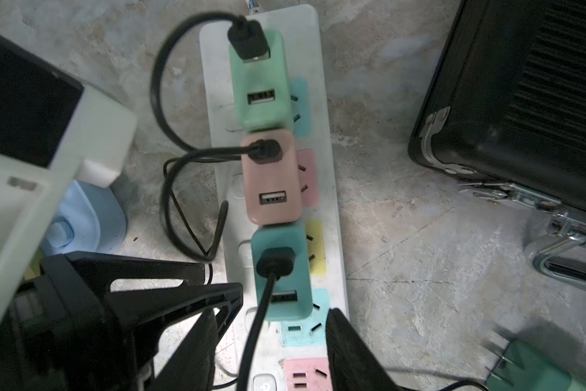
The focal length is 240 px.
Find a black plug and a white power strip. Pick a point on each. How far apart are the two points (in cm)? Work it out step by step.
Black plug: at (248, 40), depth ≈ 9.0 cm
White power strip: at (295, 21), depth ≈ 14.9 cm
Gap across the image ≈ 5.1 cm
Depth gap = 14.9 - 9.0 = 5.9 cm
Distance = sqrt(gap across the image^2 + depth gap^2) = sqrt(5.1^2 + 5.9^2) = 7.8 cm
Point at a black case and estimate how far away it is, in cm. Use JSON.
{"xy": [514, 79], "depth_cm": 10.7}
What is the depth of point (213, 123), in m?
0.155
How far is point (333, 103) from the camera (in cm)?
17.7
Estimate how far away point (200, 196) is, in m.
0.186
